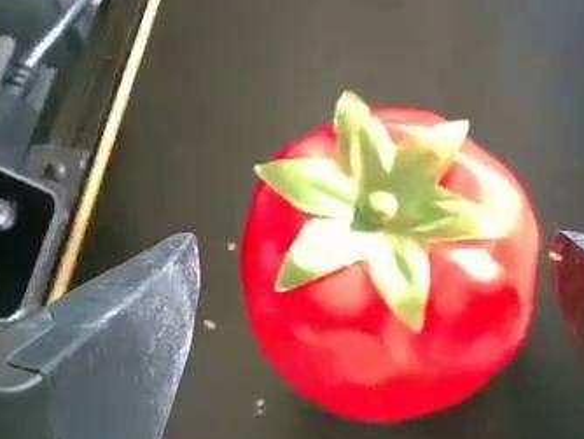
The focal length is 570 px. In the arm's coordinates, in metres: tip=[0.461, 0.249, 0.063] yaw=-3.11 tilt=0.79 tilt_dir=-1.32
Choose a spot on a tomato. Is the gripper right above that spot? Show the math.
Tomato: pixel (394, 264)
Going straight down, the gripper lands at: (388, 256)
Offset right in the picture ≈ 0.001 m
Offset up in the picture ≈ -0.002 m
Picture right, in the arm's axes = (cos(yaw), sin(yaw)) = (cos(-3.11), sin(-3.11)) = (-1.000, -0.032)
Picture up, in the arm's axes = (-sin(yaw), cos(yaw)) = (0.032, -1.000)
Move = offset right × picture right + offset up × picture up = 0.001 × (-1.000, -0.032) + (-0.002) × (0.032, -1.000) = (-0.001, 0.002) m
Target = tip + move = (0.461, 0.249) + (-0.001, 0.002) = (0.460, 0.251) m
Distance to move = √((-0.001)² + 0.002²) = 0.002 m
Lined up (within 0.02 m)? 0.002 < 0.02, so yes
